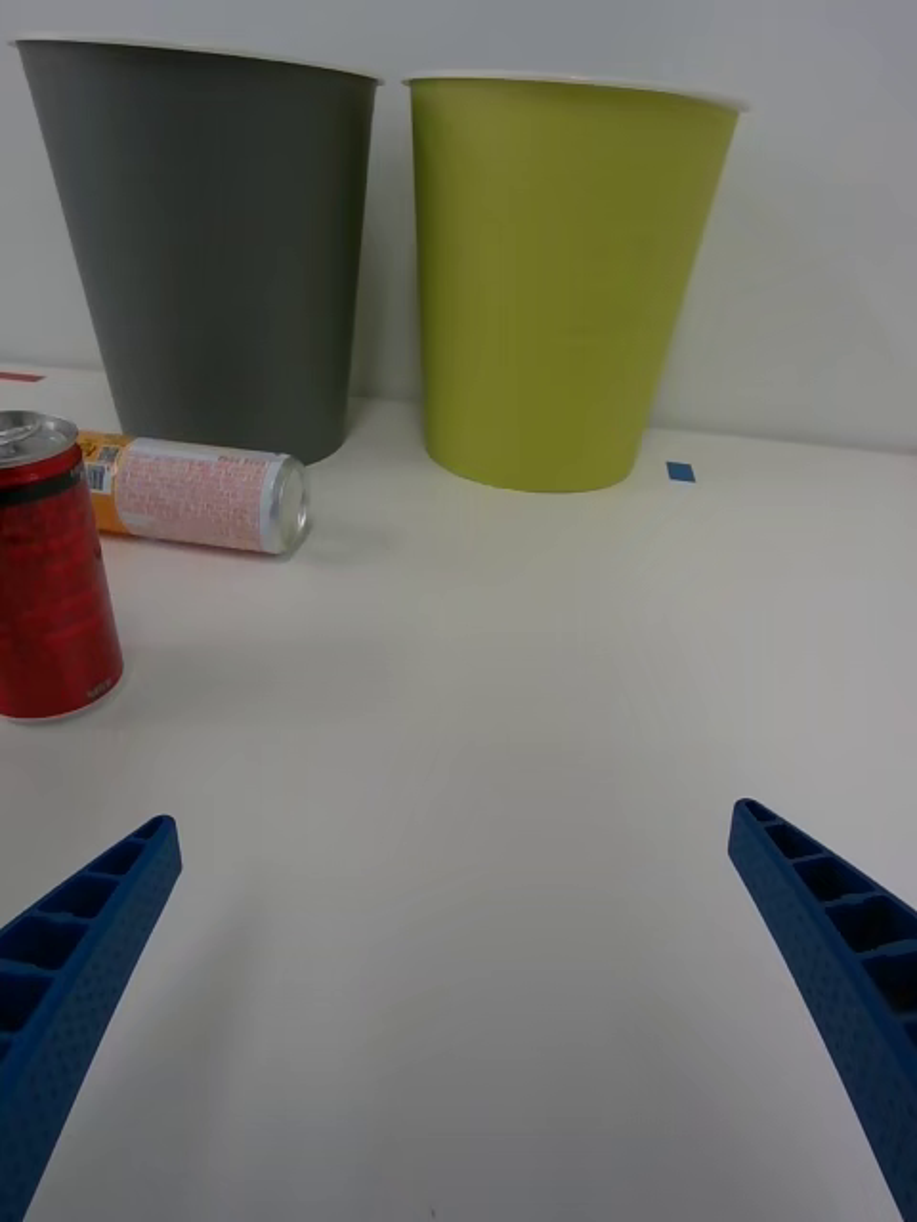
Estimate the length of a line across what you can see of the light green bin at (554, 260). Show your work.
Real span ≈ 22.8 cm
Edges: (554, 489), (576, 79)
Span in pixels = √((576 − 554)² + (489 − 79)²) = 411 px
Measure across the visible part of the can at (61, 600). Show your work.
Real span ≈ 10.8 cm
Edges: (61, 421), (61, 715)
Span in pixels = 715 − 421 = 294 px
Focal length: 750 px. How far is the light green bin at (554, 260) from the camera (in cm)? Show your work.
Depth = focal length × real span / span in pixels = 750 × 22.8 / 411 = 41.6 cm
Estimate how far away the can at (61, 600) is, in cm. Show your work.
Depth = focal length × real span / span in pixels = 750 × 10.8 / 294 = 27.6 cm
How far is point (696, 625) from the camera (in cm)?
37.9
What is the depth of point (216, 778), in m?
0.267
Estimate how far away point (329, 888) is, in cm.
23.2
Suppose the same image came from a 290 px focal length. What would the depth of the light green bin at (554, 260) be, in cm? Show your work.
Depth = focal length × real span / span in pixels = 290 × 22.8 / 411 = 16.1 cm
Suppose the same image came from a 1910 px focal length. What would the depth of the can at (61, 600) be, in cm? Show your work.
Depth = focal length × real span / span in pixels = 1910 × 10.8 / 294 = 70.2 cm
